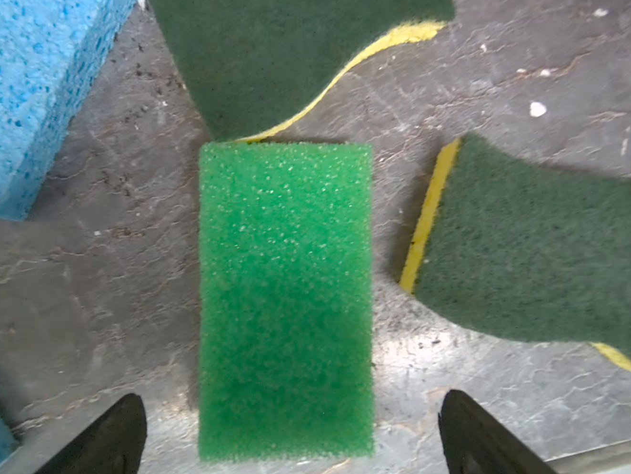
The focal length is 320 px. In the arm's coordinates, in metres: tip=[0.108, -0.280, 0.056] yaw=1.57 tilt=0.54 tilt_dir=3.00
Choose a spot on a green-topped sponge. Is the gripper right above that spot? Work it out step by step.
Green-topped sponge: at (285, 382)
Where the gripper would land: (287, 383)
Error right in the image: about -0.001 m
Error up in the image: about 0.001 m
Image right, in the arm's axes = (cos(yaw), sin(yaw)) = (cos(1.57), sin(1.57)) = (0.001, 1.000)
Image up, in the arm's axes = (-sin(yaw), cos(yaw)) = (-1.000, 0.001)
Move = error right * image right + error up * image up = -0.001 * (0.001, 1.000) + 0.001 * (-1.000, 0.001) = (-0.001, -0.001) m
Target = tip + move = (0.108, -0.280) + (-0.001, -0.001) = (0.107, -0.281) m
Length of the move = sqrt((-0.001)^2 + (-0.001)^2) = 0.001 m
Lined up (within 0.02 m)? 0.001 < 0.02, so yes
